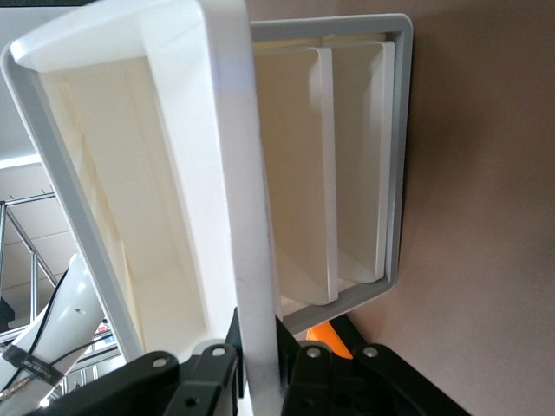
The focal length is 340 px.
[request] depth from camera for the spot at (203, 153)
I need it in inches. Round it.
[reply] about 8 in
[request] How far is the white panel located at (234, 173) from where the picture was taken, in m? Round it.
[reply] about 0.10 m
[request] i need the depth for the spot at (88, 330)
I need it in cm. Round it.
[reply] about 54 cm
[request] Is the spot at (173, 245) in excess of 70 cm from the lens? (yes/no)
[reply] no
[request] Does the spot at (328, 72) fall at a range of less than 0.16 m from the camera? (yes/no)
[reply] no
